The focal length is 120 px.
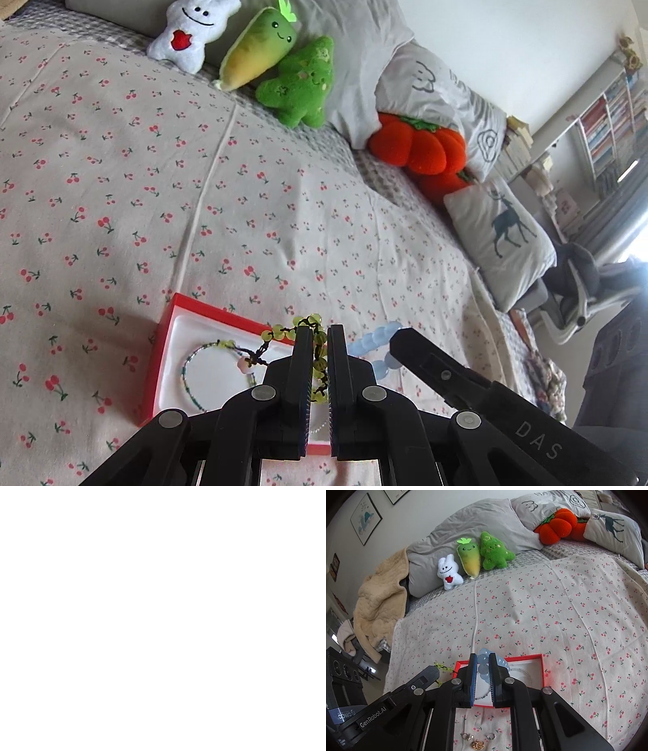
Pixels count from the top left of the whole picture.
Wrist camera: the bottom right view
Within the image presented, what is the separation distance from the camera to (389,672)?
19.69 inches

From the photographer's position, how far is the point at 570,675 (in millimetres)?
183

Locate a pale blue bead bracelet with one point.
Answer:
(484,659)

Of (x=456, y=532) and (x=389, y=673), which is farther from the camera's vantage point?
(x=456, y=532)

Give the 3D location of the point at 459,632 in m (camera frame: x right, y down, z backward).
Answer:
(-0.077, 0.020, -0.397)

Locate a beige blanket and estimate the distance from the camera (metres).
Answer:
[378,602], 0.680 metres

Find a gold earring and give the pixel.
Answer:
[478, 746]

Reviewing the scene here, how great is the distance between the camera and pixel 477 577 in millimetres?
586

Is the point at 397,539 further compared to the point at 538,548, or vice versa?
the point at 397,539

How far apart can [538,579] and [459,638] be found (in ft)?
1.025

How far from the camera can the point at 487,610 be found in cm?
39.5

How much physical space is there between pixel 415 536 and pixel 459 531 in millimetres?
571

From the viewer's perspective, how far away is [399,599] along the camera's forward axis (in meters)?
0.739

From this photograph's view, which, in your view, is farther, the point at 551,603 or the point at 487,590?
the point at 487,590

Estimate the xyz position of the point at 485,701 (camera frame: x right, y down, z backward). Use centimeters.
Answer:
(0.4, 13.9, -19.8)

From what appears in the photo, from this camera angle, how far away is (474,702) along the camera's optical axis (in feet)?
0.660

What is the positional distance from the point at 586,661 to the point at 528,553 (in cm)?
60.8

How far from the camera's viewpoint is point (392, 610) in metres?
0.734

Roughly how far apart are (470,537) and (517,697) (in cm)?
72.4

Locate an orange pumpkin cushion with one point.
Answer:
(555, 530)

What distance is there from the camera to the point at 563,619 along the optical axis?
0.264m
